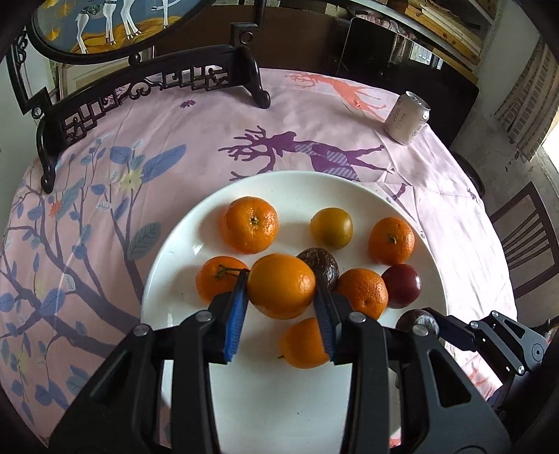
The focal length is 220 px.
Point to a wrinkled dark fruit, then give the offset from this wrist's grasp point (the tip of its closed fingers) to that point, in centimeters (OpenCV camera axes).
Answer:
[320,263], offset (2.9, -0.5, 1.6)

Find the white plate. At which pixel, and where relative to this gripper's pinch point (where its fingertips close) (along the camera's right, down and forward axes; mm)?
(167, 265), offset (-79, -4, 5)

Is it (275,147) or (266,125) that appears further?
(266,125)

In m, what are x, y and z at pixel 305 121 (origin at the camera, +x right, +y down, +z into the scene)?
(0.039, -0.151, 0.299)

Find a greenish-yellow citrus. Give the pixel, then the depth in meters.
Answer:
(331,227), 0.168 meters

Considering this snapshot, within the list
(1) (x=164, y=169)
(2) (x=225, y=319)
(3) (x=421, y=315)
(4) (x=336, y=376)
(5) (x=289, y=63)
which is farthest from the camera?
(5) (x=289, y=63)

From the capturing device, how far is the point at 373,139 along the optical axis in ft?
1.004

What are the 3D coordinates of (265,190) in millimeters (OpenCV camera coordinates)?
(-12, -26, 182)

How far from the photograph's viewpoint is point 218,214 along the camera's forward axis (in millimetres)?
163

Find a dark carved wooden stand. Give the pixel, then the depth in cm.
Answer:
(139,94), 23.4 cm

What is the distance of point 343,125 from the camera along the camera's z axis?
1.021ft

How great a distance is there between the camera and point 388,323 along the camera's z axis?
0.529 ft

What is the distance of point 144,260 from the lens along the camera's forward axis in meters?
0.160

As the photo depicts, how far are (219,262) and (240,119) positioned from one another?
0.221 m

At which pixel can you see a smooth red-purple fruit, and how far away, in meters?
(401, 285), 0.146 meters

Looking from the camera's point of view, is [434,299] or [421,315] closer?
[421,315]

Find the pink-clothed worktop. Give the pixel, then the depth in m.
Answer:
(209,132), 0.251 m

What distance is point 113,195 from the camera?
0.184m

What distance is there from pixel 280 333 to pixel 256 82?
33.9cm

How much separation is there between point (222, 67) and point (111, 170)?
0.781 feet

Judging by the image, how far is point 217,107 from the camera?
28.5 centimetres

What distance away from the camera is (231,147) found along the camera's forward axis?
0.790ft

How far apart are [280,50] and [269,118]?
29.45 inches
